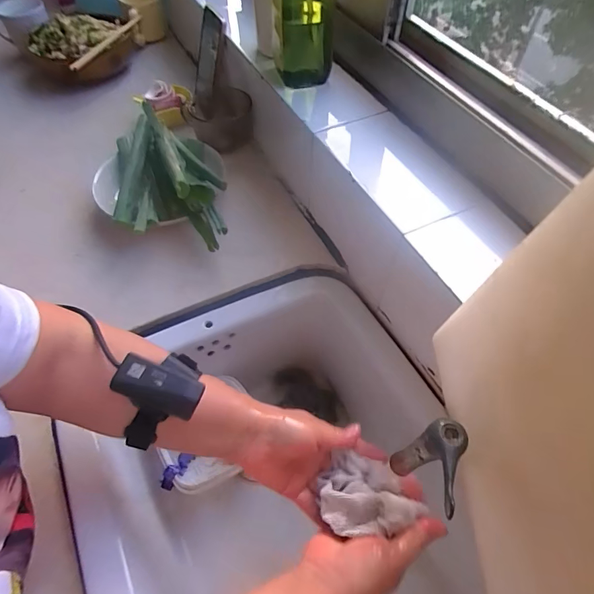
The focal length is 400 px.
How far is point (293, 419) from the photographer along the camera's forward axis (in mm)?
383

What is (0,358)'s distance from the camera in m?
0.279

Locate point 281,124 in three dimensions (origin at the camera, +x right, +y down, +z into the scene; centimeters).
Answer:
(-2.6, -29.4, 68.6)

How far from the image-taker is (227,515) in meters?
0.556

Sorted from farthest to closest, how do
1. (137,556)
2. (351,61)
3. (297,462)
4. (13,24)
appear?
(13,24) → (351,61) → (137,556) → (297,462)

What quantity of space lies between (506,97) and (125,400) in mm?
523

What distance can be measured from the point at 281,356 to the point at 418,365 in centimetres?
21.8

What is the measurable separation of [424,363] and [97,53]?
0.839 meters

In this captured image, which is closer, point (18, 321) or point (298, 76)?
point (18, 321)

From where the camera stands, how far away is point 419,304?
0.477m

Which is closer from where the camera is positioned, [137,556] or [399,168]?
[137,556]

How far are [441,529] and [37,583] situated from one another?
1.200ft

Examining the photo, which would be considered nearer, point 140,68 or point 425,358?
point 425,358

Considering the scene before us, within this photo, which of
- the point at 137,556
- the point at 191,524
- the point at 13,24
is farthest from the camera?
the point at 13,24

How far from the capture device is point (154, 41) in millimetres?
928

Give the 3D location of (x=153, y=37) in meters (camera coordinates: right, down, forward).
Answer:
(-0.326, -0.589, 0.923)

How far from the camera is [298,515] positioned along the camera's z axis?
22.19 inches

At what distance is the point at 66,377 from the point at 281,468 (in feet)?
0.677

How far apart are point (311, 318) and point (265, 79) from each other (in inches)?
14.12

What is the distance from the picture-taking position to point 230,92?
695 millimetres

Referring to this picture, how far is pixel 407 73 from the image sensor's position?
1.670ft

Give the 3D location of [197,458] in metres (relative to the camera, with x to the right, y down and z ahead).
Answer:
(-0.144, 0.234, 0.569)

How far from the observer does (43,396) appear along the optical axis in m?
0.325
